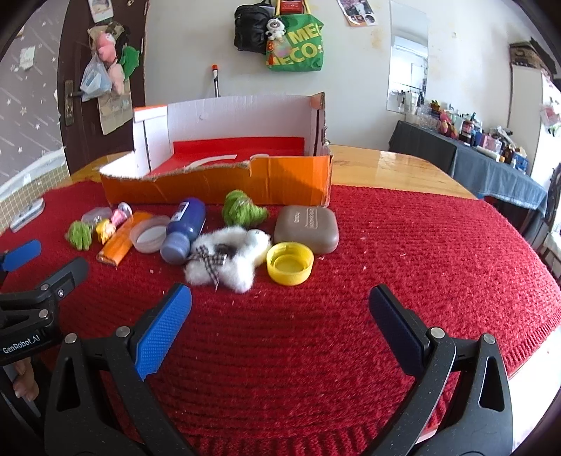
Which sits further from the lens, the point at (198, 114) or the point at (368, 386)? -> Looks like the point at (198, 114).
Which sits further from the lens, the point at (122, 77) or the point at (364, 173)? -> Looks like the point at (122, 77).
Which sits further from the lens, the point at (381, 285) or the point at (169, 243)? -> Looks like the point at (169, 243).
What's the depth of the point at (284, 93) in this frame? -> It's 116.4 centimeters away.
Taking depth into account, what's the distance between the point at (122, 77) and the point at (368, 386)? -> Estimated: 152.7 centimeters.
How far is it from the point at (198, 114) over to the point at (284, 93)? -> The distance is about 103.8 centimeters.
Measure how far the point at (381, 285) and the point at (169, 243) are from each other. -> 13.1 centimeters
